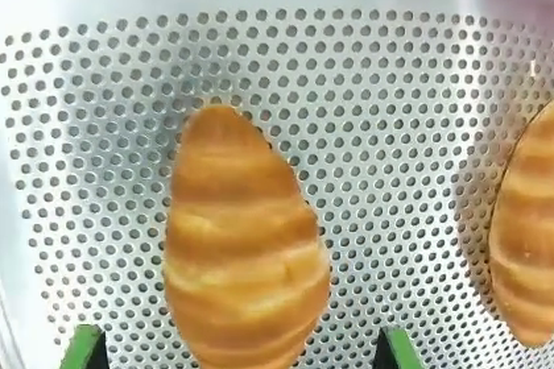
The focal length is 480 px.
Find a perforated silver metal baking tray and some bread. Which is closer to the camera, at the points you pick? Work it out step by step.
Perforated silver metal baking tray: pixel (393, 73), depth: about 19.8 cm
Bread: pixel (247, 268), depth: about 17.2 cm
Comparison: 17.2 < 19.8
Answer: bread
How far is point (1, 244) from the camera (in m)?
0.204
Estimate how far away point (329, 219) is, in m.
0.221
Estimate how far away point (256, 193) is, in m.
0.173
